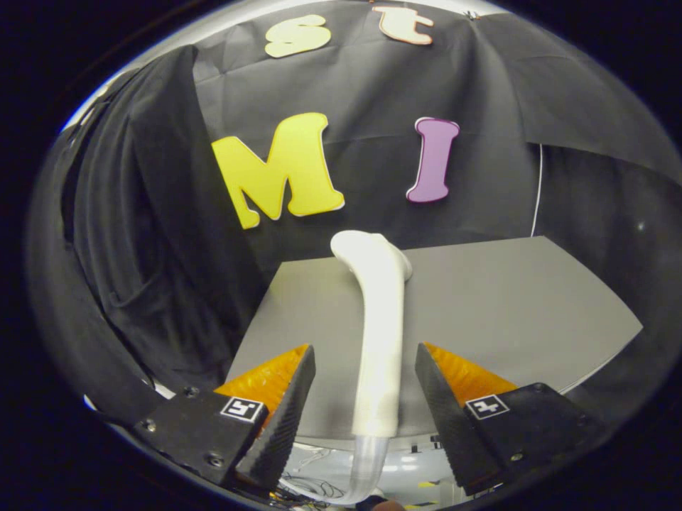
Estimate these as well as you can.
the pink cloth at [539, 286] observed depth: Not in the image.
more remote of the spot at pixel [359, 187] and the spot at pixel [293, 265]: The spot at pixel [359, 187].
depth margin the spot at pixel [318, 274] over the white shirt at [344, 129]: Not found.
